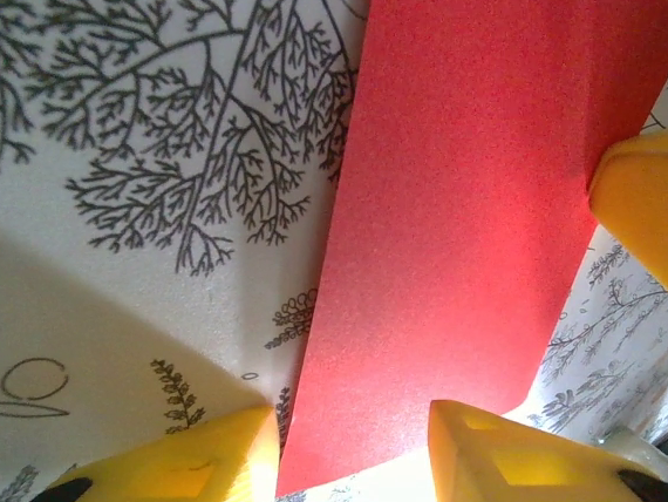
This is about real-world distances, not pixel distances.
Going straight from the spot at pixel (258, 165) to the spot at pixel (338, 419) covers 0.065 m.
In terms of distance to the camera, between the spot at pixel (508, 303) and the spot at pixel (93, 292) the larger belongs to the spot at pixel (508, 303).
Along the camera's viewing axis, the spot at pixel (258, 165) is 0.066 m out.
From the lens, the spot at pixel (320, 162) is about 0.071 m away.
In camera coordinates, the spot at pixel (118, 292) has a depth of 0.063 m.
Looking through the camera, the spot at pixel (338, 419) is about 0.104 m away.
